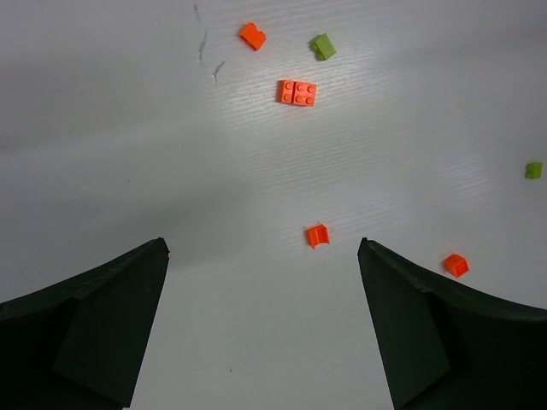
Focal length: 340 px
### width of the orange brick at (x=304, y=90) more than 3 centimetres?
no

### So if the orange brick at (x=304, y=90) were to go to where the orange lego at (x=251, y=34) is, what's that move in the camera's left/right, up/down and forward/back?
3.7 centimetres to the left, then 3.2 centimetres up, then 1.7 centimetres back

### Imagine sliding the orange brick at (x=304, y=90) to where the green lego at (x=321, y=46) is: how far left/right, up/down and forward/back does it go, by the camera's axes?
1.2 centimetres to the right, then 3.1 centimetres up, then 0.2 centimetres back

